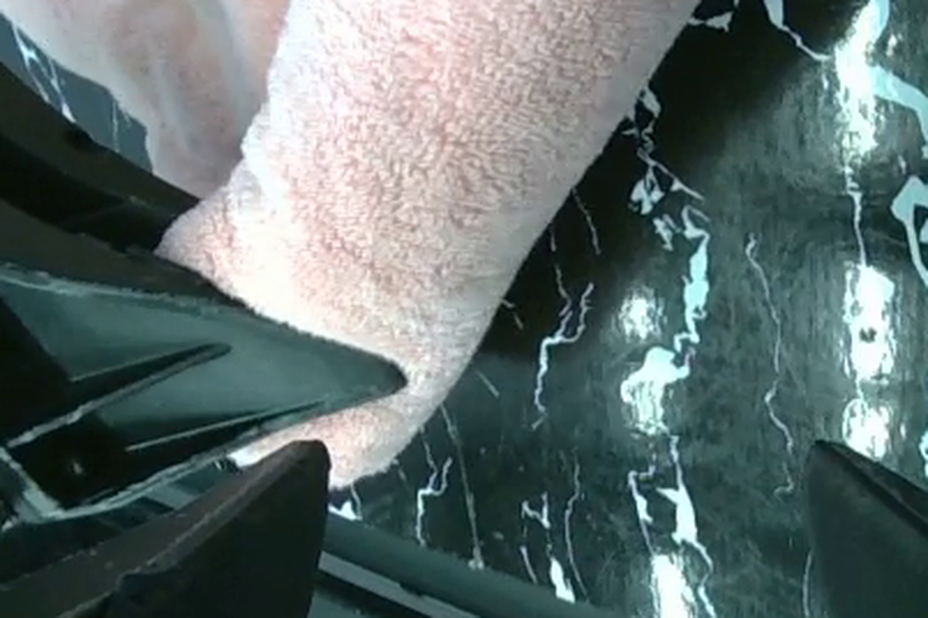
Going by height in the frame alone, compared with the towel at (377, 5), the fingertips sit lower.
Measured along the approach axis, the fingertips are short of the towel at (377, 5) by 54 mm.
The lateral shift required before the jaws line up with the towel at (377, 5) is 30 mm left.
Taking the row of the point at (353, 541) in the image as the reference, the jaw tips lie above it.
